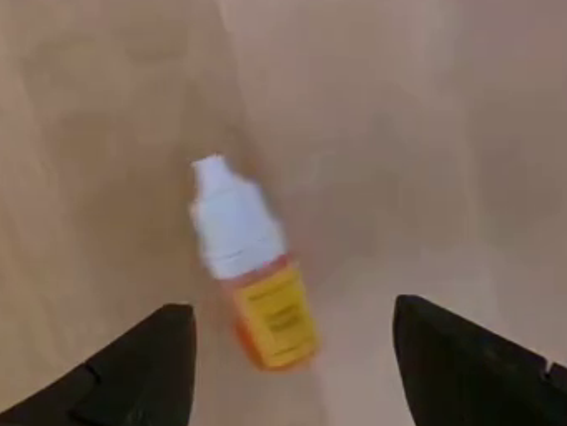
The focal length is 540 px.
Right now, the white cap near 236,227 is 2.2cm from the gripper tips.
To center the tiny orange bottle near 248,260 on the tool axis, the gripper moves 1.0cm left and 1.0cm up.
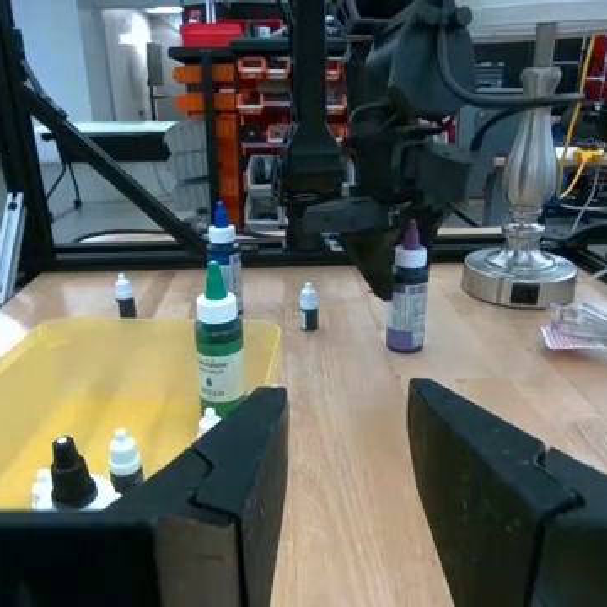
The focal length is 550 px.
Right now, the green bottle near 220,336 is 26.2cm from the gripper tips.
